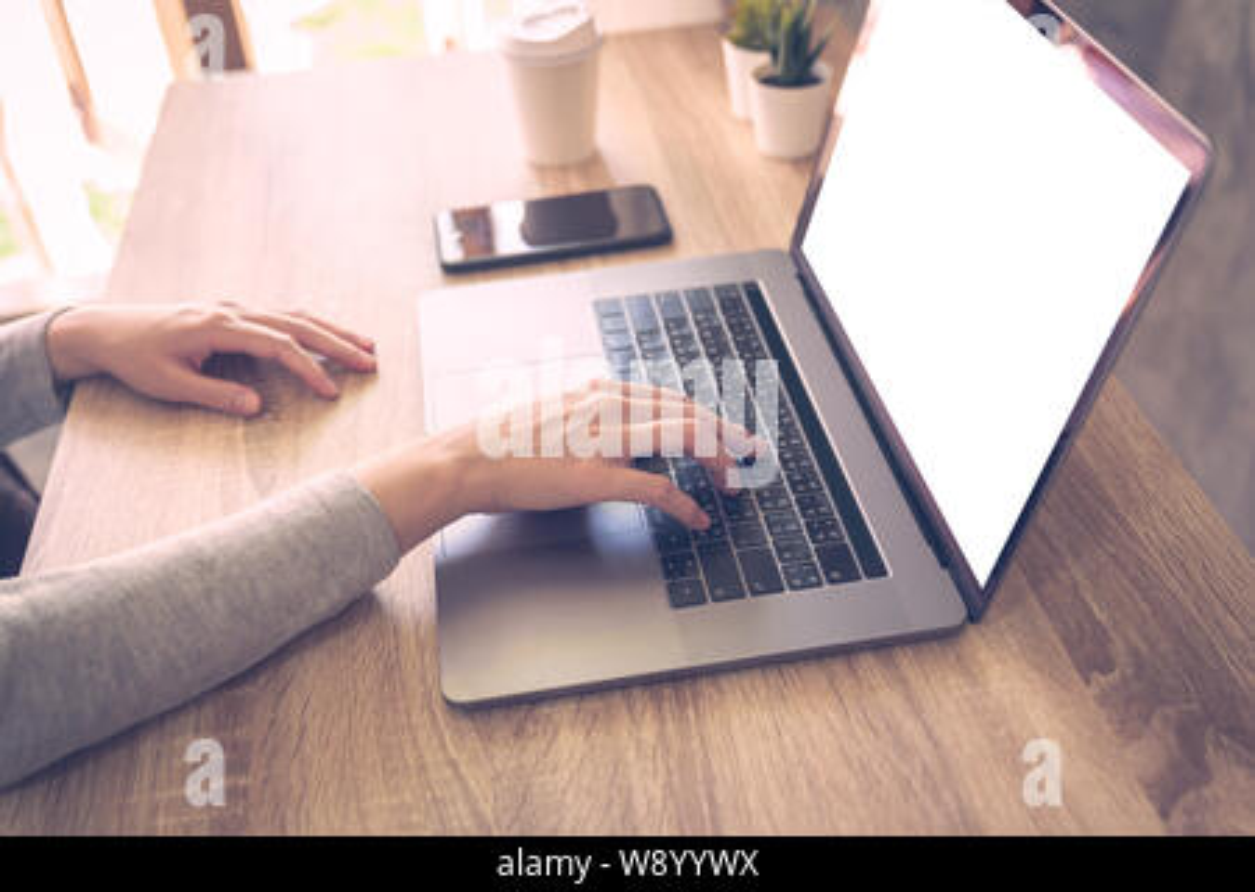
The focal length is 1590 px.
the laptop hinge z distance from camera	841 millimeters
gripper opening for the white plant pot at <790, 115>	63 millimeters
the smartphone real-world length	153 millimeters
Euclidean the white plant pot at <790, 115>–the laptop keyboard at <793, 478>	373 millimeters
